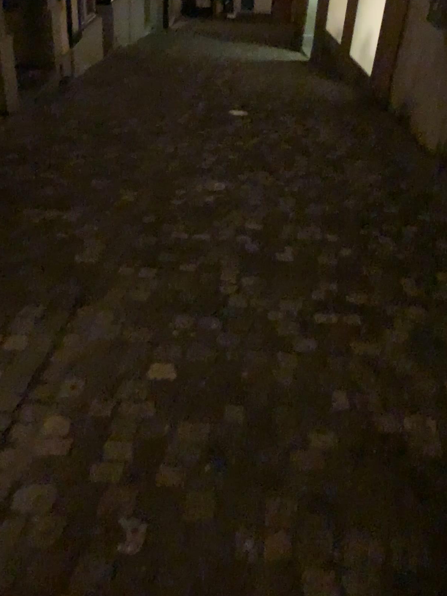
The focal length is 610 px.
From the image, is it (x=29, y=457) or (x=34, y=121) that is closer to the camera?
(x=29, y=457)

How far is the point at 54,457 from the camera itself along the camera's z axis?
167 centimetres

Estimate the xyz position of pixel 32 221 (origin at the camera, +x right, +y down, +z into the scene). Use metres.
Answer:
(-0.98, -0.39, 3.07)

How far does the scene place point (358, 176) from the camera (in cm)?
422

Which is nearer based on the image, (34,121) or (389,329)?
(389,329)

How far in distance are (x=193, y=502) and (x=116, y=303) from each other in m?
1.07

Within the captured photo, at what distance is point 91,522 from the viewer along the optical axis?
4.87ft

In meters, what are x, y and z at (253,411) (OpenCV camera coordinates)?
(0.09, 0.35, 1.88)

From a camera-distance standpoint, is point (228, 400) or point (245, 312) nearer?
point (228, 400)

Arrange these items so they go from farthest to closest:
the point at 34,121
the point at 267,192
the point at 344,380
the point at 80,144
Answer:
the point at 34,121 > the point at 80,144 > the point at 267,192 > the point at 344,380

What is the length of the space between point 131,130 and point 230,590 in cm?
408

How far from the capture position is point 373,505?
158 cm

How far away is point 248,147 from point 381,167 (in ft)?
3.30

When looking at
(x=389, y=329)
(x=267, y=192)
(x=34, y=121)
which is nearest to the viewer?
(x=389, y=329)

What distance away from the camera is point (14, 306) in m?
2.34

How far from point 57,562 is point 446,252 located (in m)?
2.44

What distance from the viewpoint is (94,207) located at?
333 cm

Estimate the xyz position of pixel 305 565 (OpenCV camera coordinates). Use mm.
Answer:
(186, 612, 1403)

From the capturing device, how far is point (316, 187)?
3.94m

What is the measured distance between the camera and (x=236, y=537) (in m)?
1.47

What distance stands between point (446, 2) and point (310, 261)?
278 cm

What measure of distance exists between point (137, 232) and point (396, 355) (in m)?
1.47

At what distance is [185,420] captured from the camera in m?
1.83
